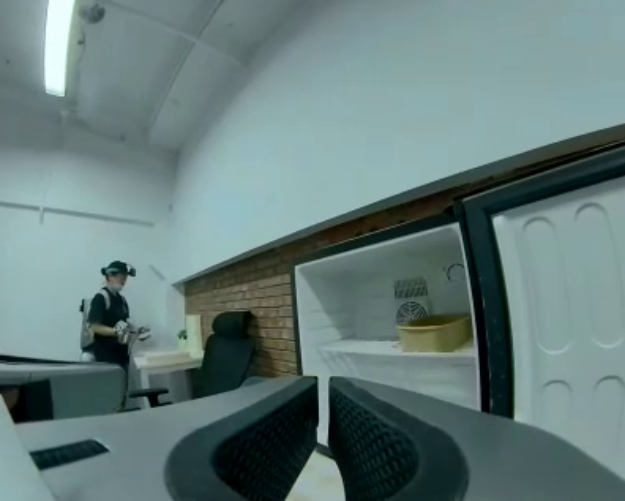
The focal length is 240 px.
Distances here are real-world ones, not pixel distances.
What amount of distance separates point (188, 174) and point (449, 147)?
8.638 ft

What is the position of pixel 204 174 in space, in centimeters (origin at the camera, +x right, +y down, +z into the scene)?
(-99.8, -70.4, 206.9)

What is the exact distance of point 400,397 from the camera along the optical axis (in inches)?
3.08

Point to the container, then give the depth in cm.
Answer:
(433, 332), 37.6 cm

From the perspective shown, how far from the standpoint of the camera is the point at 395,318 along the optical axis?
23.53 inches

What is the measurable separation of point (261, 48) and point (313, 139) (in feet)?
4.639

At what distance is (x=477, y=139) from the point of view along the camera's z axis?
1.854ft

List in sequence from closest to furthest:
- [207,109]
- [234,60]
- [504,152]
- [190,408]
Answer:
1. [190,408]
2. [504,152]
3. [234,60]
4. [207,109]

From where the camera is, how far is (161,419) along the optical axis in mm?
59

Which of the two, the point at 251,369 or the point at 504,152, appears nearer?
the point at 504,152

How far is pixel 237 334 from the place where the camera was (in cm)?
137.4

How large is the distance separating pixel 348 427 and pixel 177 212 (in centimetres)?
301.9

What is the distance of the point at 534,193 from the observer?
0.207 m

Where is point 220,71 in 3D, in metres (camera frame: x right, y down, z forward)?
(-0.892, -1.713, 1.934)

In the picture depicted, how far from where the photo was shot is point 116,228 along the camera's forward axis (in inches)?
90.55

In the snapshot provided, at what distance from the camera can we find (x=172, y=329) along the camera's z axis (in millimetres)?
2447

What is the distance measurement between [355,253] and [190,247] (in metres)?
2.075

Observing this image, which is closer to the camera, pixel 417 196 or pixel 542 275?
pixel 542 275
